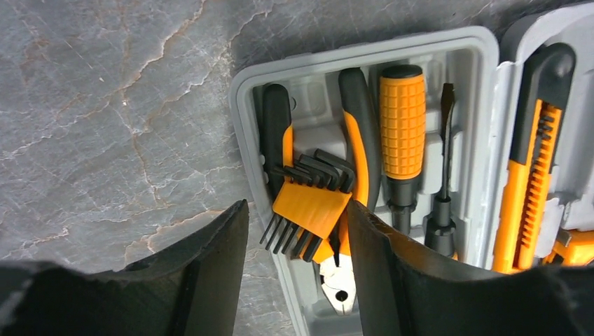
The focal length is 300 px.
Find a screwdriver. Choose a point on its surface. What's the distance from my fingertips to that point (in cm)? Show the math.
Where the fingertips would meet: pixel (297, 206), depth ≈ 14.9 cm
Screwdriver: pixel (401, 80), depth ≈ 13.6 cm
Forward = object depth - fingertip depth = 13.6 - 14.9 = -1.3 cm
Right of the fingertips ≈ 4.6 cm
Down from the fingertips ≈ -5.8 cm
Total distance = √(forward² + right² + down²) = √((-1.3)² + 4.6² + (-5.8)²) = 7.5 cm
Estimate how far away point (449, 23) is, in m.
0.15
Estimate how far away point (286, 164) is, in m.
0.15
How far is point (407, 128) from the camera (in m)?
0.14
